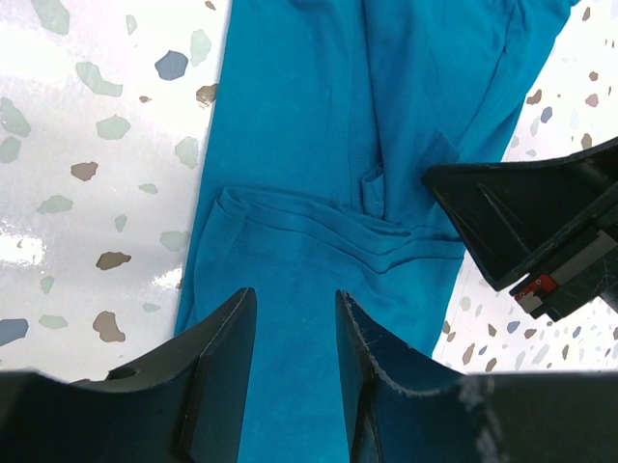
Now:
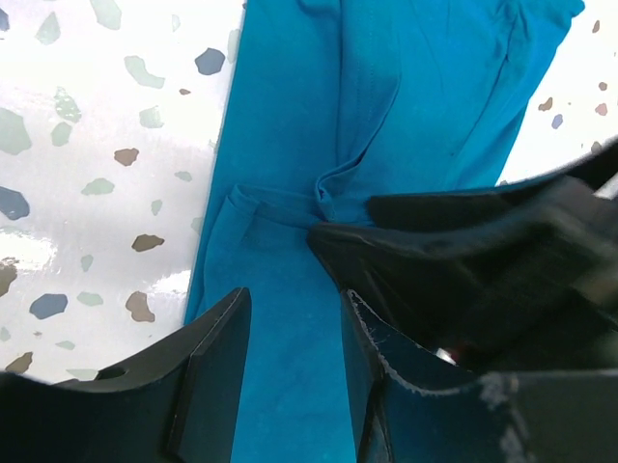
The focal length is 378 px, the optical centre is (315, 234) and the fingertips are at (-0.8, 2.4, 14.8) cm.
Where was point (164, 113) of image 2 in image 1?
[123, 123]
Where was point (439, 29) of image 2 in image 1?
[433, 20]
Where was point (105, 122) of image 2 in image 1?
[59, 136]
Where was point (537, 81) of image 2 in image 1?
[535, 74]
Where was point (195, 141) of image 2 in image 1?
[159, 151]
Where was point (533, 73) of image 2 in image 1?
[531, 66]
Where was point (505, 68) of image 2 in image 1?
[503, 60]
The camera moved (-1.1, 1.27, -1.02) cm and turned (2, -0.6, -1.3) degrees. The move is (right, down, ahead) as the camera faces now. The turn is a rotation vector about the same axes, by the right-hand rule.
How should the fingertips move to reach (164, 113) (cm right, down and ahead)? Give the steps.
In image 1: (123, 123)
Lens distortion: small
Without the rotation = (123, 123) rotated by (-2, 0.6, 1.3) degrees = (132, 134)
Parallax in x = 132 - 164 = -32 px
Pixels from centre = 132 - 315 = -183 px
Depth = (focal length × move right - pixels from centre × move ahead) / parallax = (378 × (-1.1) - (-183) × (-1.02)) / (-32) = (-415.8 - 186.66) / (-32) = -602.46 / (-32) = 18.8 cm
Right of the camera = (x - centre x) × depth / focal length = (164 - 315) × 18.8 / 378 = -7.5 cm
Down from the camera = (y - centre y) × depth / focal length = (113 - 234) × 18.8 / 378 = -6.0 cm
Offset = (right, down, depth) - fingertips = (-7.5, -6.0, 18.8) - (-0.8, 2.4, 14.8) = (-6.7, -8.4, 4.0) cm
Would closing now pinch that exact spot? no
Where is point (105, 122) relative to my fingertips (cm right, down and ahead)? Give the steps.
In image 1: (59, 136)
Lens distortion: small
Without the rotation = (59, 136) rotated by (-2, 0.6, 1.3) degrees = (69, 145)
Parallax in x = 69 - 105 = -36 px
Pixels from centre = 69 - 315 = -246 px
Depth = (focal length × move right - pixels from centre × move ahead) / parallax = (378 × (-1.1) - (-246) × (-1.02)) / (-36) = (-415.8 - 250.92) / (-36) = -666.72 / (-36) = 18.5 cm
Right of the camera = (x - centre x) × depth / focal length = (105 - 315) × 18.5 / 378 = -10.3 cm
Down from the camera = (y - centre y) × depth / focal length = (122 - 234) × 18.5 / 378 = -5.5 cm
Offset = (right, down, depth) - fingertips = (-10.3, -5.5, 18.5) - (-0.8, 2.4, 14.8) = (-9.5, -7.9, 3.7) cm
Would closing now pinch that exact spot? no
